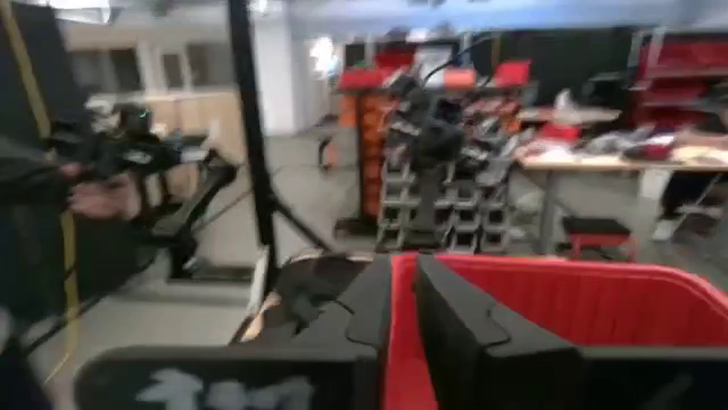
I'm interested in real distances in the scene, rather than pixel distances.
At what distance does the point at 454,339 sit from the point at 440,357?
11mm

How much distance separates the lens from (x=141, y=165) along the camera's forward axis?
70.7 centimetres

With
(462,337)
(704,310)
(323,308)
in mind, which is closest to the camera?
(462,337)

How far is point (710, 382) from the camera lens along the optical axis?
1.38 inches

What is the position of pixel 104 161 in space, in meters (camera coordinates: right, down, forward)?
(-0.491, -0.089, 0.686)

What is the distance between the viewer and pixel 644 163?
153.0cm

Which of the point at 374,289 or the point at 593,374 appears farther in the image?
the point at 374,289

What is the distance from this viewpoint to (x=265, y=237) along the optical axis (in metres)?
0.863

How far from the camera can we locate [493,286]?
1.919ft

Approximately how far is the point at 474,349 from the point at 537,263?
56.0 cm

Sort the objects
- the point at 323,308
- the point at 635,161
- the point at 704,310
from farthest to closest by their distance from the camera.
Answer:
1. the point at 635,161
2. the point at 323,308
3. the point at 704,310

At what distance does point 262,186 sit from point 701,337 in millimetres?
768

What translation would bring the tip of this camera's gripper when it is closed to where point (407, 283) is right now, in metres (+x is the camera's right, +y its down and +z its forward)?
(0.055, 0.097, 0.466)

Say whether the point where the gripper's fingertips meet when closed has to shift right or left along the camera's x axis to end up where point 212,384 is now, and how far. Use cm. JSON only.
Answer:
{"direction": "left", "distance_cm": 2.6}

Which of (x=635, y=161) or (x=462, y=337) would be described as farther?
(x=635, y=161)

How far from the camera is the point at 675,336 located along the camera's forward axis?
49.2cm

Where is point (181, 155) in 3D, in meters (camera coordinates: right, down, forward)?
(-0.381, -0.110, 0.758)

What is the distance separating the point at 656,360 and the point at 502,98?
160.3 centimetres

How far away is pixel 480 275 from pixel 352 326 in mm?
553

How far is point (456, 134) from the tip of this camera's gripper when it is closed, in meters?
0.535

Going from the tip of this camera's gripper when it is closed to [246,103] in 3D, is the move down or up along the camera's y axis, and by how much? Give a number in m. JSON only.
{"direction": "up", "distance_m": 0.232}

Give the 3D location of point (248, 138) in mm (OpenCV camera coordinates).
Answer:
(-247, -147, 775)

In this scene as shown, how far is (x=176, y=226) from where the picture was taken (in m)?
0.833

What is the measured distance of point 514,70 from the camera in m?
1.559

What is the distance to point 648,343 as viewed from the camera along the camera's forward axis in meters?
0.539

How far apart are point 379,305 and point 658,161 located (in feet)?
6.335

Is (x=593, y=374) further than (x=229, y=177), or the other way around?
(x=229, y=177)
